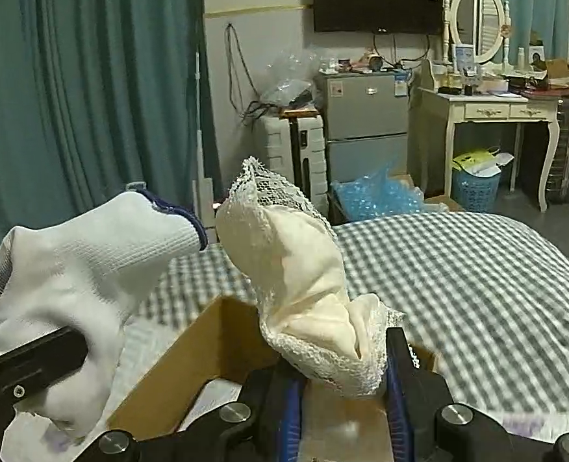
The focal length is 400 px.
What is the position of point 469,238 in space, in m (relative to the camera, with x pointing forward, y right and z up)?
(0.612, 0.305, -0.012)

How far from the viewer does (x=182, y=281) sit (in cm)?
56.4

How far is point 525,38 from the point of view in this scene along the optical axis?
6.306 ft

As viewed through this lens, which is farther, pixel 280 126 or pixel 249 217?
pixel 280 126

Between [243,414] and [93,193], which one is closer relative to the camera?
[243,414]

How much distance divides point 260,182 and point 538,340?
442mm

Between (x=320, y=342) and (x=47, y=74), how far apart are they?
227.5 cm

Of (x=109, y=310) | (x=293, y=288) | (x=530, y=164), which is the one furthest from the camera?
(x=530, y=164)

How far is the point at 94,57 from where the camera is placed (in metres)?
1.827

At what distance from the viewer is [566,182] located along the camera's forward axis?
1990mm

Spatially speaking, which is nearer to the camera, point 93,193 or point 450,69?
point 450,69

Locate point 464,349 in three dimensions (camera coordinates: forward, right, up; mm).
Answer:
(425, 209, -142)

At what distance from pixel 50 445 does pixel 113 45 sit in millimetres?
1992

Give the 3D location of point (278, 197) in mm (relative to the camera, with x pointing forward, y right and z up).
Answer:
(116, -2, 10)

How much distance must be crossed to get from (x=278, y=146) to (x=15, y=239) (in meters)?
1.621

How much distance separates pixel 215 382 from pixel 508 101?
6.527 ft

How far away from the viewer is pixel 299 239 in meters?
0.109

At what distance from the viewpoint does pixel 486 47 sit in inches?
76.57

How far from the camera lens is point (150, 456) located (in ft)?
0.225

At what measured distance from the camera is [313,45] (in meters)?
1.920

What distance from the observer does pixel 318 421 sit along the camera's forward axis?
0.105 metres

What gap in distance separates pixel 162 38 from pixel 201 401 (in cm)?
199.9

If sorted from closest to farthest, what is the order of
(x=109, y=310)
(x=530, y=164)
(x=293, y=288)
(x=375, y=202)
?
1. (x=293, y=288)
2. (x=109, y=310)
3. (x=375, y=202)
4. (x=530, y=164)
